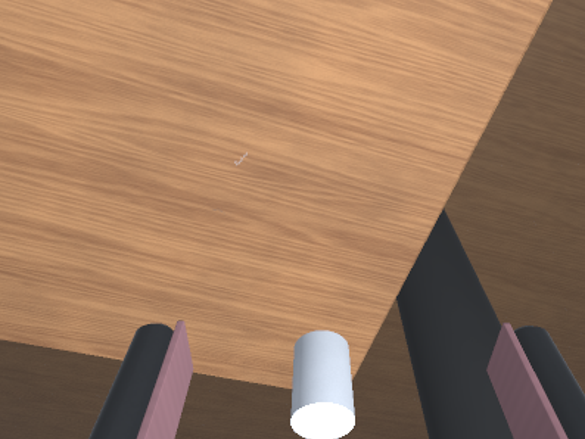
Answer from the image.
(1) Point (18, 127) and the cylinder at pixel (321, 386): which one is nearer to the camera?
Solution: point (18, 127)
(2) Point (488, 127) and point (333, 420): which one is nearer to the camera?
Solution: point (333, 420)
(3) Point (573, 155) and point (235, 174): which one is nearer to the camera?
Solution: point (235, 174)
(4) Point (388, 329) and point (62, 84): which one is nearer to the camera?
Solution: point (62, 84)
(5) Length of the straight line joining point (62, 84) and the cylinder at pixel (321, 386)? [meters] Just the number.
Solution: 0.171
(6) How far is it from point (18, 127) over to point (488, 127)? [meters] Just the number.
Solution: 1.003
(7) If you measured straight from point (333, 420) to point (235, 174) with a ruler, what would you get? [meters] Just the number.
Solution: 0.125
